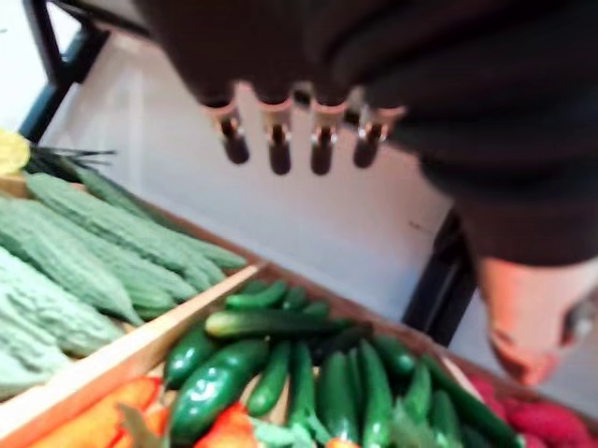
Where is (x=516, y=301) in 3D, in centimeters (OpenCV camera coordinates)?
(8.9, 2.9, 12.0)

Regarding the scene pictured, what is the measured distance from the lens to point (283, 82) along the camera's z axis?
2.95 inches

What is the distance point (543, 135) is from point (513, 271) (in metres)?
0.07

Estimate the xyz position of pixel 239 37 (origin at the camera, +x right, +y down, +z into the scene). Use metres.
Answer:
(-0.014, -0.040, 0.058)

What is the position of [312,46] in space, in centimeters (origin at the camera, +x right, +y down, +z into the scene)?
(0.1, -3.8, 5.7)

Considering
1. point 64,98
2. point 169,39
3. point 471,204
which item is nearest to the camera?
point 169,39

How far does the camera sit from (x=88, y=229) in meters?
0.33

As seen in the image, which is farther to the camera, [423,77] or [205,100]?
[205,100]

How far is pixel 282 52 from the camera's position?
0.06m

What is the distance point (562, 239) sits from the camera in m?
0.09

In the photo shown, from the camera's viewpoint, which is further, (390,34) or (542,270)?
(542,270)

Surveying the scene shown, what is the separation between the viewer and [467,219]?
98 mm

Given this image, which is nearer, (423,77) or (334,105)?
(423,77)

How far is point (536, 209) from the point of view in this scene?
2.89 inches

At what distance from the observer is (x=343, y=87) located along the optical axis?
71 mm

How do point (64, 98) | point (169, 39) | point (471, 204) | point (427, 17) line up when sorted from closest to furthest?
point (427, 17)
point (169, 39)
point (471, 204)
point (64, 98)

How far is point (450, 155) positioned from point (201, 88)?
0.225 feet

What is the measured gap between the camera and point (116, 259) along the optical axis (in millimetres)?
293

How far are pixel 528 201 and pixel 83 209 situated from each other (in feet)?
1.39

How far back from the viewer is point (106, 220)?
0.34 m

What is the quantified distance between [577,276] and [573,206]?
0.156 ft

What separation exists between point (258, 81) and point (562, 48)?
0.204 feet

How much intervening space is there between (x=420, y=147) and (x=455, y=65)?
3.0cm
